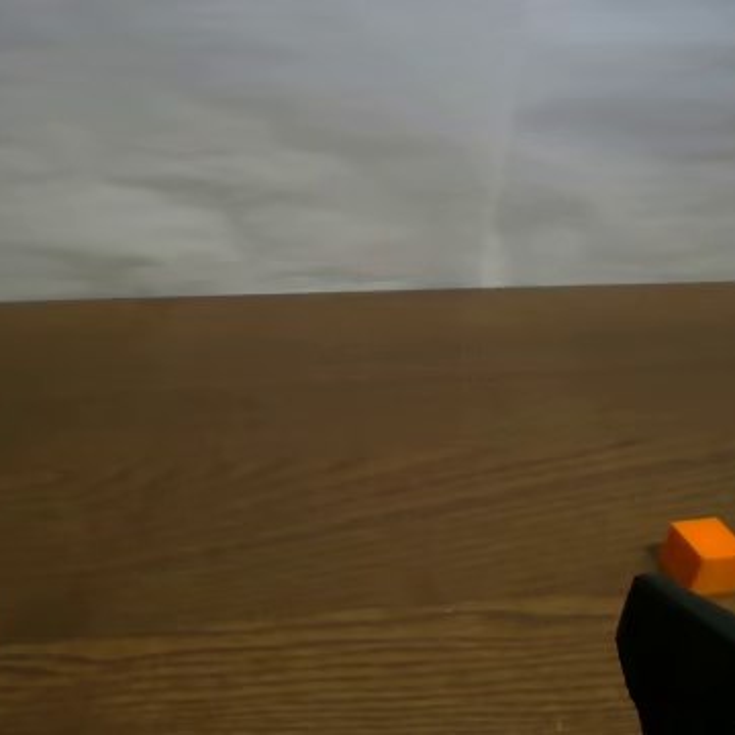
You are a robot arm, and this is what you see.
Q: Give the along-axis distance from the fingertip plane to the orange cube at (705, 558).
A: Approximately 175 millimeters
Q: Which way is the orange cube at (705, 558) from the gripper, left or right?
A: Right
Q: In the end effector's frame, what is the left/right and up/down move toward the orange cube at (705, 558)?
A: Right by 191 millimeters / down by 146 millimeters
